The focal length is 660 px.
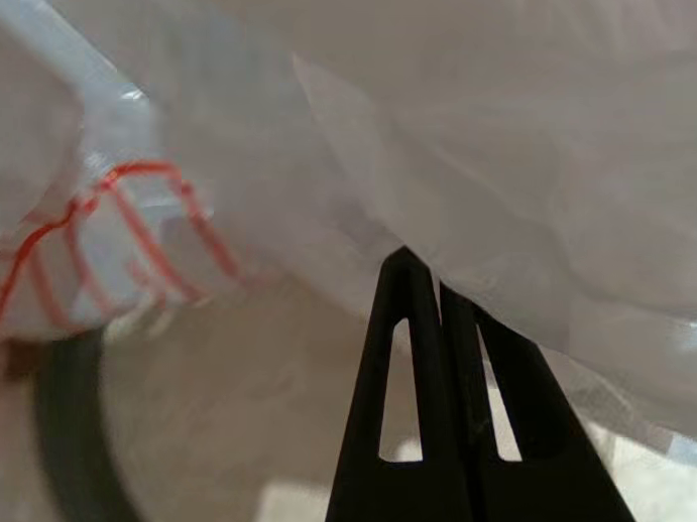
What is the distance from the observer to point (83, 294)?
0.235 metres

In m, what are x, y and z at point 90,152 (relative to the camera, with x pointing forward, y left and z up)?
(0.216, 0.083, 0.035)

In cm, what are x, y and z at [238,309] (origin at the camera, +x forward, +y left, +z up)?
(24.8, 4.1, -1.9)

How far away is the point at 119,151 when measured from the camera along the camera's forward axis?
0.215 meters

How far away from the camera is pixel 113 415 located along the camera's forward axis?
10.10 inches

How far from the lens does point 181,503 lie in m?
0.256

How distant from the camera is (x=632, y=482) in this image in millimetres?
234

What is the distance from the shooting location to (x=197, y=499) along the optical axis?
255 mm

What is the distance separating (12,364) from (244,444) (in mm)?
97

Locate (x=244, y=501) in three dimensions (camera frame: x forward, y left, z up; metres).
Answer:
(0.254, 0.041, -0.094)

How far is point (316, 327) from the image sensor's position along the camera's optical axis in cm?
24.4

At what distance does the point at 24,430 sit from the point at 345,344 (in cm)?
13.5

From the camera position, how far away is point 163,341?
0.252 meters

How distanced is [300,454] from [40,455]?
10.6cm

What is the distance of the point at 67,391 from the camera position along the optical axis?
0.261m
